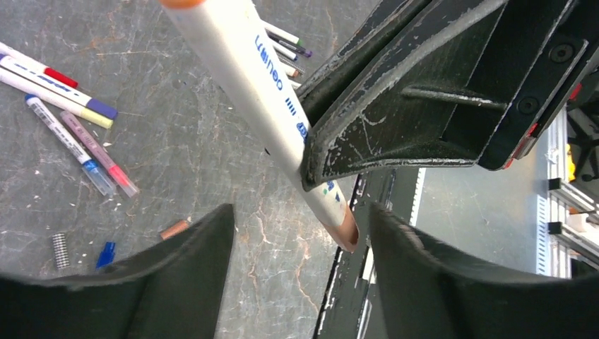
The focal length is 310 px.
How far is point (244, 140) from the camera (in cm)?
42.9
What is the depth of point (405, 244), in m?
0.093
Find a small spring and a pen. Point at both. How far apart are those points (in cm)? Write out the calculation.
Small spring: pixel (58, 238), depth ~ 30.8 cm
Pen: pixel (92, 169), depth ~ 33.5 cm
Gap in the image plane ~ 7.2 cm
Depth gap = 33.5 - 30.8 = 2.7 cm
Distance = sqrt(gap in the image plane**2 + depth gap**2) = sqrt(7.2**2 + 2.7**2) = 7.7 cm
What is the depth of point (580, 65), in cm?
10.2
